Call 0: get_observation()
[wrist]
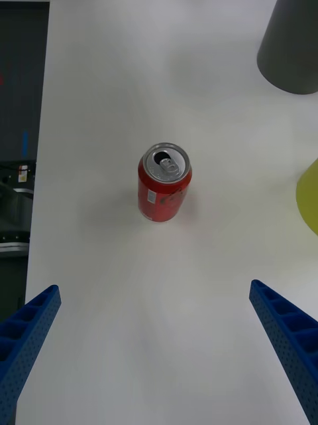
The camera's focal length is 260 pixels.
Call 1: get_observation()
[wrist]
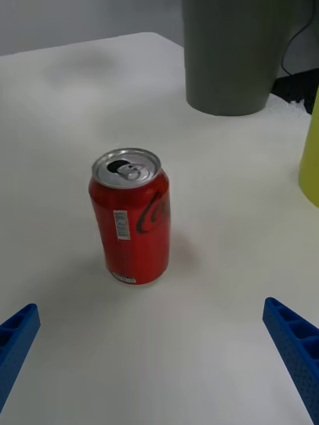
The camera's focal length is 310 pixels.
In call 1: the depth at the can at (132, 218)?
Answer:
The can at (132, 218) sits about 239 millimeters away.
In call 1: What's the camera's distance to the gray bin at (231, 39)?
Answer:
Approximately 492 millimeters.
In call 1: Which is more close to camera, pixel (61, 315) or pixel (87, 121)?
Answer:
That's pixel (61, 315).
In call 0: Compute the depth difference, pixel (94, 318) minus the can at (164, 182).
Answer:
It's 48 millimeters farther away.
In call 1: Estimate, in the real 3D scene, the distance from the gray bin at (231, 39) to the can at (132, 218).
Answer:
It comes to 399 millimeters.
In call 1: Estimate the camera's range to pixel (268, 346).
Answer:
It's roughly 264 millimeters from the lens.
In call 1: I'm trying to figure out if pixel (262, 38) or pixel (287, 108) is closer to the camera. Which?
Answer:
Looks like pixel (262, 38).
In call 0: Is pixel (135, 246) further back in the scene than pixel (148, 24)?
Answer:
Nope.
